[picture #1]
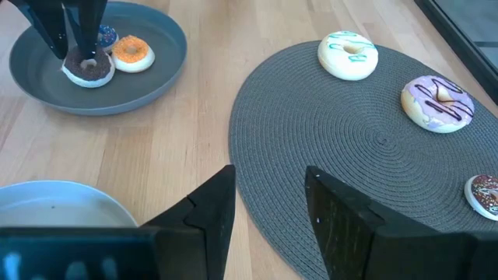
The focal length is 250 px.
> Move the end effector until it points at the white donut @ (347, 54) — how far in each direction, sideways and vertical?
12.2 cm to the right, 4.6 cm up.
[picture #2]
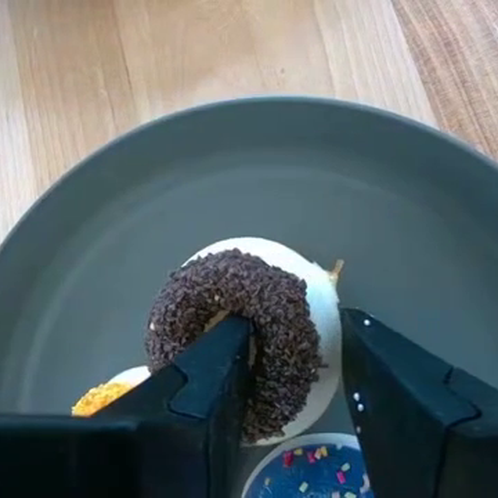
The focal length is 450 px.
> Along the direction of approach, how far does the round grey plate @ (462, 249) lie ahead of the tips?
3.4 cm.
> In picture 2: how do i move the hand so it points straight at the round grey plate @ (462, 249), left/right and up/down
5.7 cm to the right, 0.9 cm up.
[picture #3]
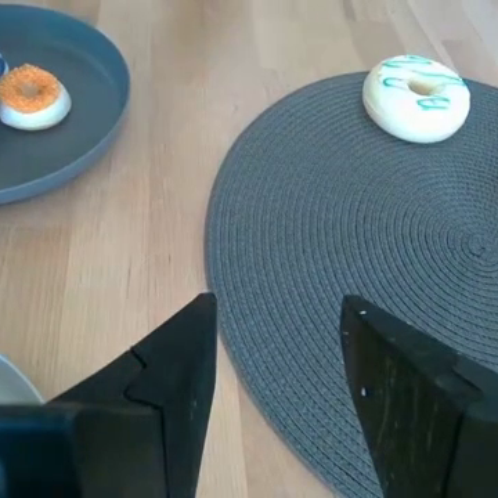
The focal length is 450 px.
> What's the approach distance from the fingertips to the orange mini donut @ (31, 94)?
23.4 cm.
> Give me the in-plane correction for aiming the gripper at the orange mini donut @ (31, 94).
15.9 cm to the left, 4.9 cm up.
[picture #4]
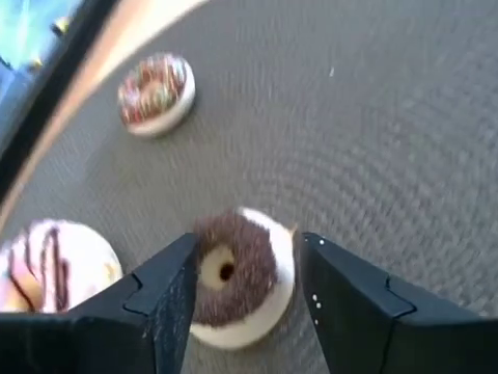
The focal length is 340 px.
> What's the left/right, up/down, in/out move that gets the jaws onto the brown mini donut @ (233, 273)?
0.5 cm to the left, 1.5 cm down, 0.8 cm forward.
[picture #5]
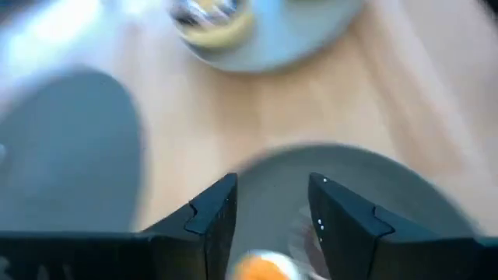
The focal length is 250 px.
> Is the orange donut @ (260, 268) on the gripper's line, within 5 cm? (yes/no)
No.
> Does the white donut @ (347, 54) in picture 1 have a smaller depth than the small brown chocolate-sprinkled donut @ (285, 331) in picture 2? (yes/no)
No.
